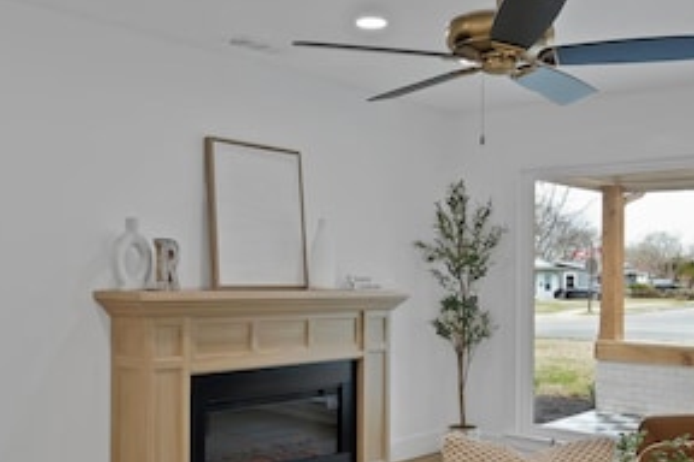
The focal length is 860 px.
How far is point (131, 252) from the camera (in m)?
4.215
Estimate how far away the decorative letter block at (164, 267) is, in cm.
424.6
